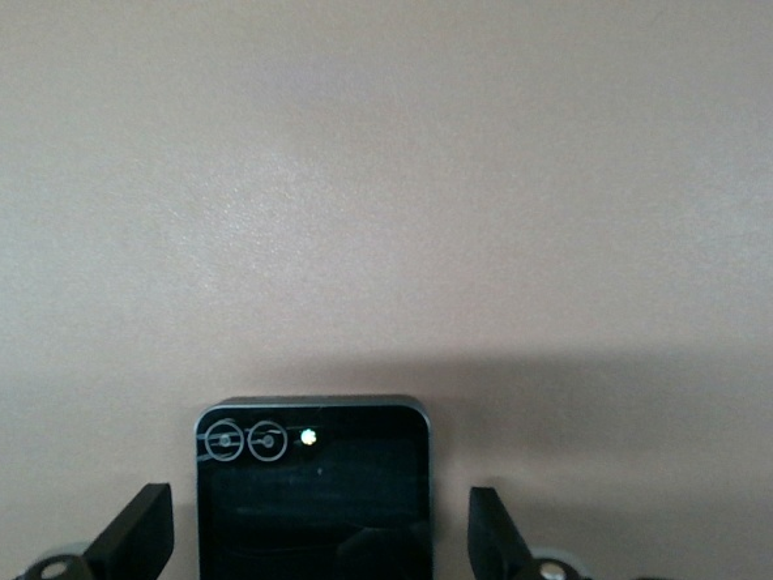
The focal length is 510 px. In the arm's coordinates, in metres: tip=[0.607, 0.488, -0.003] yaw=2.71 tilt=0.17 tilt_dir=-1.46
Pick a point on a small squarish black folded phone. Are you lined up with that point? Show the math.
Small squarish black folded phone: at (316, 510)
Spot straight below the gripper: (325, 499)
Offset right in the image ~ -0.001 m
Offset up in the image ~ 0.000 m
Image right, in the arm's axes = (cos(yaw), sin(yaw)) = (cos(2.71), sin(2.71)) = (-0.908, 0.418)
Image up, in the arm's axes = (-sin(yaw), cos(yaw)) = (-0.418, -0.908)
Move = offset right * image right + offset up * image up = -0.001 * (-0.908, 0.418) + 0.000 * (-0.418, -0.908) = (0.001, 0.000) m
Goal = tip + move = (0.607, 0.488) + (0.001, 0.000) = (0.608, 0.488) m
Length of the move = sqrt(0.001**2 + 0.000**2) = 0.001 m
Lined up (within 0.02 m)? 0.001 < 0.02, so yes
